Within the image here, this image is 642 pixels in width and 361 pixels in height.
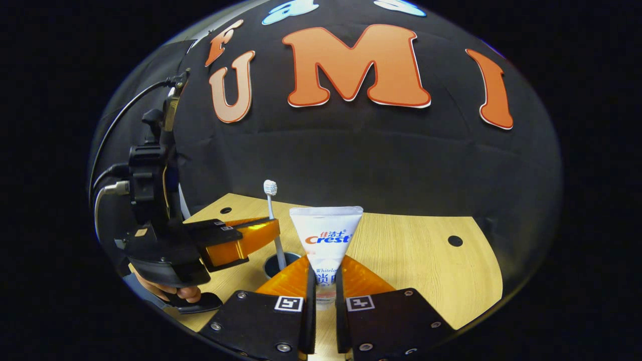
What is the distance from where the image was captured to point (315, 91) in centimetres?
34.6

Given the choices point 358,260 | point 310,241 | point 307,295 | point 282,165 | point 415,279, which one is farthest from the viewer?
point 282,165

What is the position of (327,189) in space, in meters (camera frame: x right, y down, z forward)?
(0.017, 0.017, 0.519)

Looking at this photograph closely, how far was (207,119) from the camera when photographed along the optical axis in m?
0.551

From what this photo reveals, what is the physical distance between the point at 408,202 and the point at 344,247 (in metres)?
0.420

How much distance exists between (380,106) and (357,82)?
85mm

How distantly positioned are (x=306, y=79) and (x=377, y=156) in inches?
11.80

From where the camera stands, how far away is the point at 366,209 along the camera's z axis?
0.514m

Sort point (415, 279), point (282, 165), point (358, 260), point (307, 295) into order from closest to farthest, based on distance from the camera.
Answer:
point (307, 295) < point (415, 279) < point (358, 260) < point (282, 165)

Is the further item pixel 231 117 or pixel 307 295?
pixel 231 117

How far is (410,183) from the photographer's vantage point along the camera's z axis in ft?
1.326

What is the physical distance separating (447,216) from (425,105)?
16.84 inches

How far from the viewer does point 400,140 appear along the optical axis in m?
0.346

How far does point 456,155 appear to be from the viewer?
30.3cm

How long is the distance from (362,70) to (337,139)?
0.219m

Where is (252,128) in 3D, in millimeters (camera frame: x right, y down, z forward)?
(-247, -225, 495)

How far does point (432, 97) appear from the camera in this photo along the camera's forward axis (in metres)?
0.250

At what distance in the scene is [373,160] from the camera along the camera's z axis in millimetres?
406

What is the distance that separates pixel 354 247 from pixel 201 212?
73.1cm

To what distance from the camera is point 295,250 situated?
39.3 cm

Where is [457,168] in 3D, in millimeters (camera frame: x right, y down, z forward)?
(370, -51, 319)

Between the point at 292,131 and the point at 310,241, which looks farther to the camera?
the point at 292,131

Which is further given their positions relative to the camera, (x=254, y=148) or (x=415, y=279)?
(x=254, y=148)
